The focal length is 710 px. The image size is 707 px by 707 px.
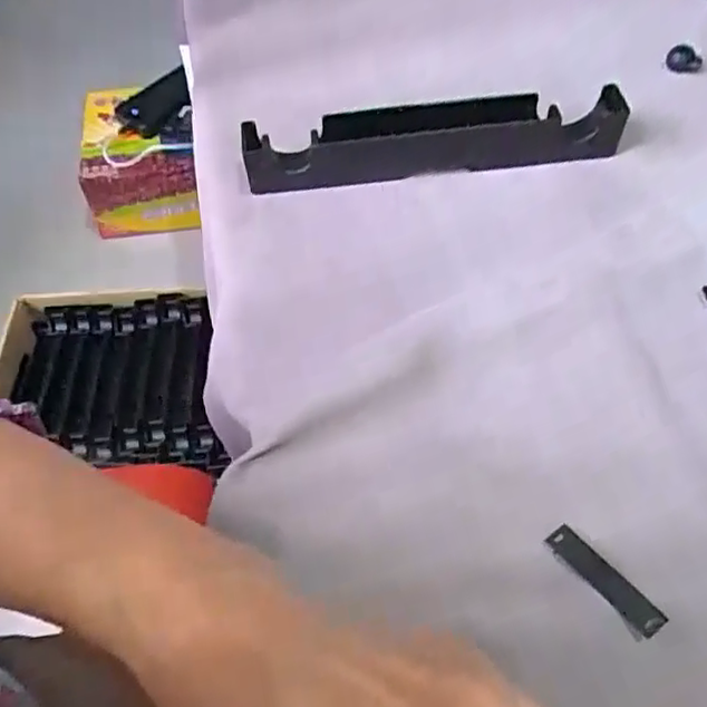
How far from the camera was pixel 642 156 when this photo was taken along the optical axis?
1.262ft

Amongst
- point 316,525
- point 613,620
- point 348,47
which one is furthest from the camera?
point 348,47

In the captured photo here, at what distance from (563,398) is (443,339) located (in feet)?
0.18

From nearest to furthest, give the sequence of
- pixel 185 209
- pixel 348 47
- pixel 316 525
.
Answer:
pixel 316 525
pixel 348 47
pixel 185 209

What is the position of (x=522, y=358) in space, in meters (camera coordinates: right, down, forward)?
(0.073, 0.002, 0.307)

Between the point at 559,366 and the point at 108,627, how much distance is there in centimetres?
20.2

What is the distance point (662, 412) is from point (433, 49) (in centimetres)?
28.9

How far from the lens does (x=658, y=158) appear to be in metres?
0.38

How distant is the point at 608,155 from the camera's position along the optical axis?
0.38 m

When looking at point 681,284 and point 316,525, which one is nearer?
point 316,525

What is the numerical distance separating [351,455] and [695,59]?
32.3 cm

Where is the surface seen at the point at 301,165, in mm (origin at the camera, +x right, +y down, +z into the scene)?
(-27, -98, 369)

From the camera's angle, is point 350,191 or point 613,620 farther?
point 350,191

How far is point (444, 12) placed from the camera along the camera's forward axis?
462 mm

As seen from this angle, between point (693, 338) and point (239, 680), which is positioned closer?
point (239, 680)

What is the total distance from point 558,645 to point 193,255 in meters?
0.97

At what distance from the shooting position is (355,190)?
37.2 cm

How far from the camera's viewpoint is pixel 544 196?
36.2cm

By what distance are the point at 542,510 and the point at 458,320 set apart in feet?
0.30

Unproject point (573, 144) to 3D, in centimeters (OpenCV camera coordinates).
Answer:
(11.7, -11.1, 37.7)

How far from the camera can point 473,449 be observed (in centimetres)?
28.6

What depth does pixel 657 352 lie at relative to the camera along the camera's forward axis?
309mm

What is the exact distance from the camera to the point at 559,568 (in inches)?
10.08
